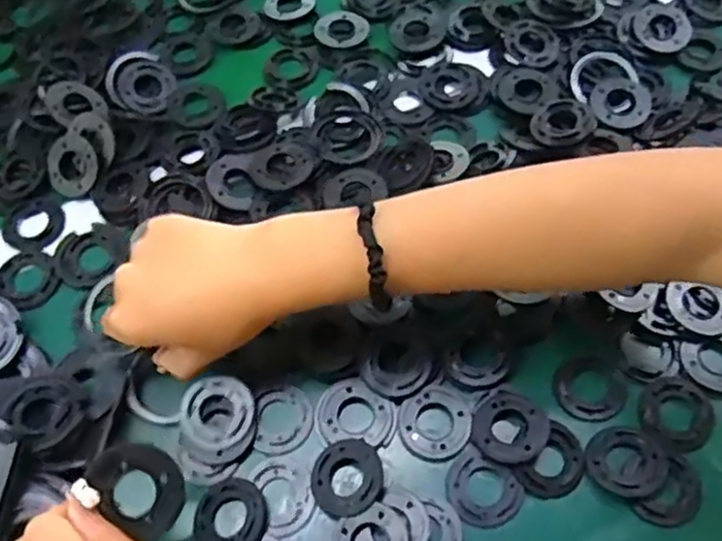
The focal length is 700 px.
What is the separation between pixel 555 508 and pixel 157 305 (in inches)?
9.97

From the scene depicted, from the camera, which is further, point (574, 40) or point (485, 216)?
point (574, 40)

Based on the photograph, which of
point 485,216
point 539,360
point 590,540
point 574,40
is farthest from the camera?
point 574,40

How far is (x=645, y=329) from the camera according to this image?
44.7 centimetres

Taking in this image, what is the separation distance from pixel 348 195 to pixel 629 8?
294 mm

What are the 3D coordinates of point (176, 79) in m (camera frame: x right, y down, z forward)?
(-0.149, -0.153, 0.569)

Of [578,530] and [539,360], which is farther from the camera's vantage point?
[539,360]

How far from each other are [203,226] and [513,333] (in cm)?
21.0

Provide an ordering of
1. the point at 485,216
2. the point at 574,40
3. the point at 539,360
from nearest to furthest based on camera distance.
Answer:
the point at 485,216, the point at 539,360, the point at 574,40

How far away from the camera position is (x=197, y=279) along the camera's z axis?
369mm

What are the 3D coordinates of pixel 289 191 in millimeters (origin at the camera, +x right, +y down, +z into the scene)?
(-51, -57, 504)

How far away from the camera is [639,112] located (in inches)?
20.66

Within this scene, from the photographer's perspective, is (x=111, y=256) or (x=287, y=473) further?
(x=111, y=256)

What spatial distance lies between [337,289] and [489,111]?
24.7cm

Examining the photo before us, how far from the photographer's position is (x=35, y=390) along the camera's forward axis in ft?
1.427

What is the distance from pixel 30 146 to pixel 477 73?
0.347m

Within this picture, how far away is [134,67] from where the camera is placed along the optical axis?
56.0 centimetres

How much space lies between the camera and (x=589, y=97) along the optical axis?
53.3cm

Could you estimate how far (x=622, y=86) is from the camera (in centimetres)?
53.0

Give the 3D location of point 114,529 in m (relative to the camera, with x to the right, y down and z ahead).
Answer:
(-0.121, 0.127, 0.346)

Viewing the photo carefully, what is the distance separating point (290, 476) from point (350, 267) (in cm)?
14.4

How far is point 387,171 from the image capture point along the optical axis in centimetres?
50.6

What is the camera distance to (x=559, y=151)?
0.501 m
